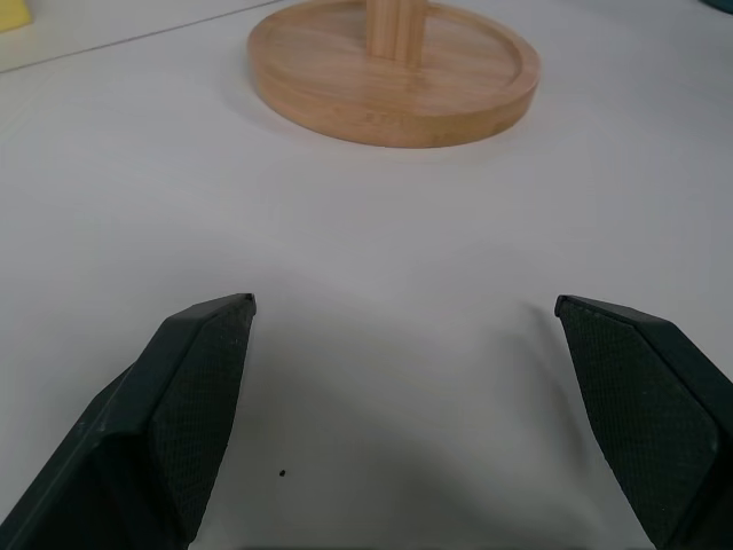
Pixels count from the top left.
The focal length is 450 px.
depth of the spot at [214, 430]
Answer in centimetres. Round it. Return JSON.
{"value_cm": 8}
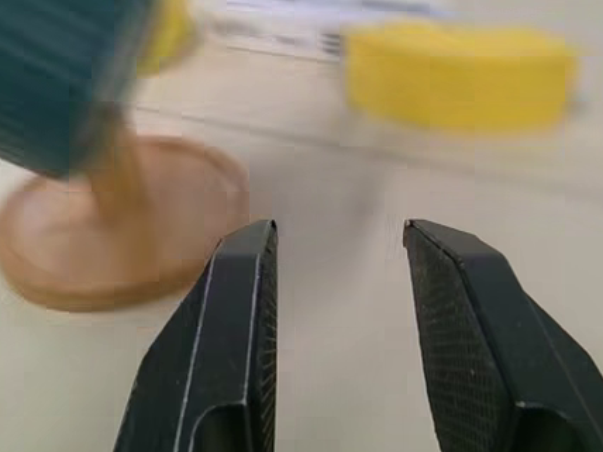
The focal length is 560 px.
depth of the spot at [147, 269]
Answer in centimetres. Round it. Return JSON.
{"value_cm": 22}
